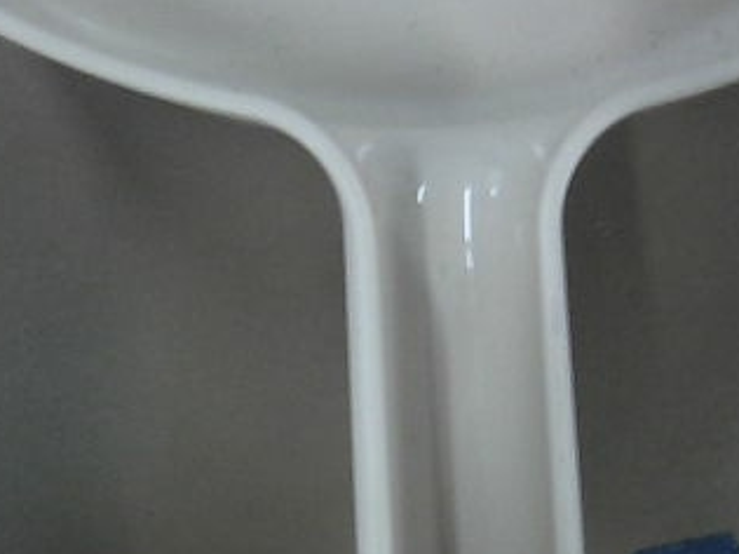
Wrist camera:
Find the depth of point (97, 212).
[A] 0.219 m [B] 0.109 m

A

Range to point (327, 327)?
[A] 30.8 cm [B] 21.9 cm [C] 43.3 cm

B

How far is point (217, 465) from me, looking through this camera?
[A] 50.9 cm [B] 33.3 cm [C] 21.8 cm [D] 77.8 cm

C

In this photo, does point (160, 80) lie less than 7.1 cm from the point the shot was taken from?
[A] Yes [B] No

B

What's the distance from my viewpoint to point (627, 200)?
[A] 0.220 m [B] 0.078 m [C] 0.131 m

A

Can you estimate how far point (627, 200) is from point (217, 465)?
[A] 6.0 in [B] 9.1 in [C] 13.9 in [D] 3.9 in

D

